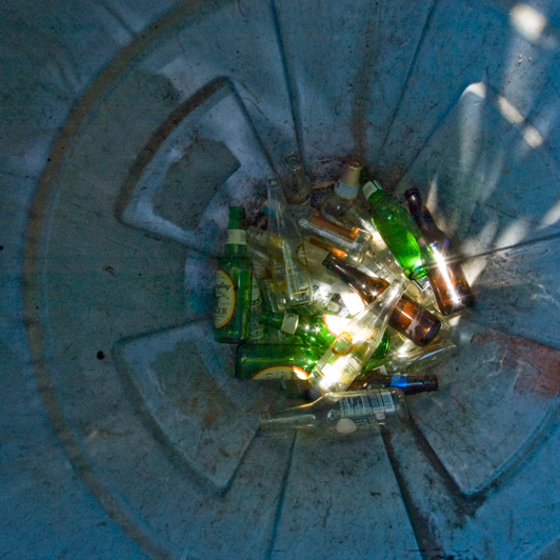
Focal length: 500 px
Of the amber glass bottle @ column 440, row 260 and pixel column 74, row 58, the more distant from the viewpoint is the amber glass bottle @ column 440, row 260.
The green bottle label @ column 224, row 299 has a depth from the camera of 30.4 inches.
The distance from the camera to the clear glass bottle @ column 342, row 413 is 29.8 inches.
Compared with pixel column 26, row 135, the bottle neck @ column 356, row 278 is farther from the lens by 6.4 inches.
